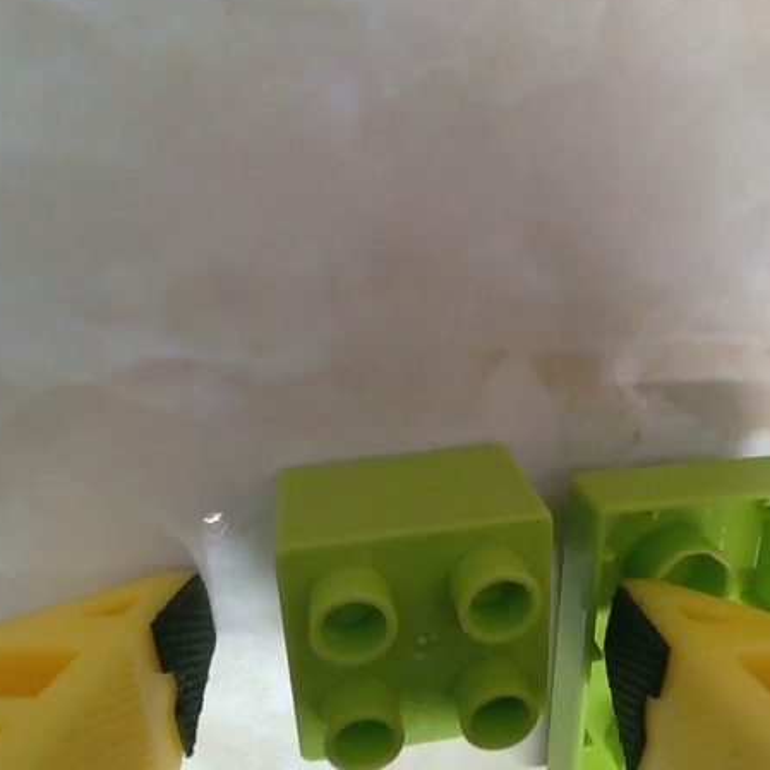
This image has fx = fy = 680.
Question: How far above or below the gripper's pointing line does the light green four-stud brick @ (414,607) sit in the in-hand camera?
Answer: up 1.4 centimetres

